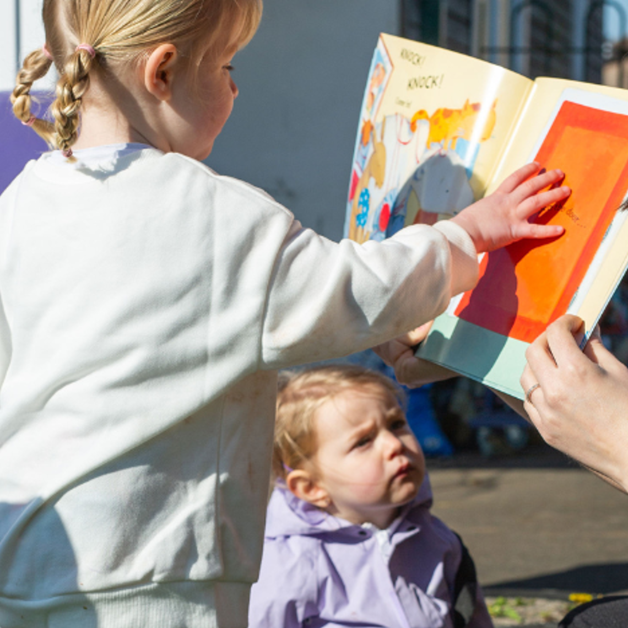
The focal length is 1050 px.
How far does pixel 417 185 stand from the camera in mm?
1616

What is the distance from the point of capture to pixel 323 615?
1.86m

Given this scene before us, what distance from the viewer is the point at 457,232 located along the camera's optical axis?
1397 mm

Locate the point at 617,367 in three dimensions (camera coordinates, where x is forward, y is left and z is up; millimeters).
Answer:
(1364, -393, -69)

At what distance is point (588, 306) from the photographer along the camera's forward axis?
53.9 inches

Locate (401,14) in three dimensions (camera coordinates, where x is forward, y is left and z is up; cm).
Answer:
(391, -33, 112)

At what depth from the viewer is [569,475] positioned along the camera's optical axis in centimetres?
462

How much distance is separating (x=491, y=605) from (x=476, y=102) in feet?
6.50

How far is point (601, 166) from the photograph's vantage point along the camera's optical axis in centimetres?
139

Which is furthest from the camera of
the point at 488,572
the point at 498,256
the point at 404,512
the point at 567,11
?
the point at 567,11

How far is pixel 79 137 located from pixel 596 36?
653cm

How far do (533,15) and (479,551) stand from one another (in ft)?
12.2

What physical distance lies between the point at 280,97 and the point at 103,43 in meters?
2.18

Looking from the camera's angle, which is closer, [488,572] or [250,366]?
[250,366]

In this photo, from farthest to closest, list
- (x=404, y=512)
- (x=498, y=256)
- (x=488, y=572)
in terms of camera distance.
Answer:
(x=488, y=572), (x=404, y=512), (x=498, y=256)

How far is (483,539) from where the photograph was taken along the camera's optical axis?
3791mm

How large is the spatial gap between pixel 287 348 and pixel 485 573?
240 cm

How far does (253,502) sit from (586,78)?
17.8 ft

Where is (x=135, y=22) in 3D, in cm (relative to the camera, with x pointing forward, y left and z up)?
(133, 23, 37)

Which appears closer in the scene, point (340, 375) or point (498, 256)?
point (498, 256)

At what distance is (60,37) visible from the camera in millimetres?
1406

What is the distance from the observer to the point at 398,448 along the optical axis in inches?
74.6

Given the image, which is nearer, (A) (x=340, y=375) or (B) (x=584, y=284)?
(B) (x=584, y=284)
